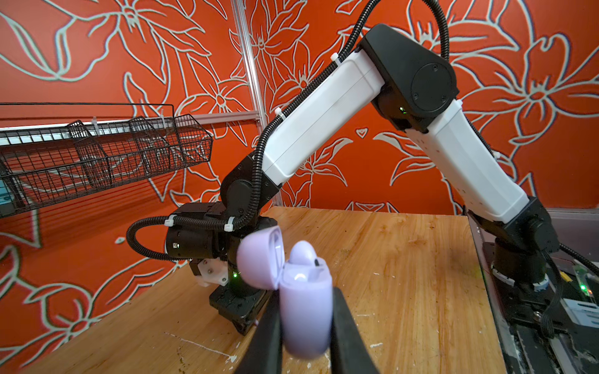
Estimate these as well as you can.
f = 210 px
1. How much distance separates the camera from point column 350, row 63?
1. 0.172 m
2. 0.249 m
2
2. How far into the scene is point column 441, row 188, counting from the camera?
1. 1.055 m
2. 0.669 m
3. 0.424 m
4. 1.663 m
2
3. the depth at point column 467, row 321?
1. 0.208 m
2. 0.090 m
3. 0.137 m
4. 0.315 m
4
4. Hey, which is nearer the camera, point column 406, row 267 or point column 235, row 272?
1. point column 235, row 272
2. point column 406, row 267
1
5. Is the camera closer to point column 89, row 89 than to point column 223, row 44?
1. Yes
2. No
1
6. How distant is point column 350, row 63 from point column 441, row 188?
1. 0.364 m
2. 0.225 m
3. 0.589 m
3
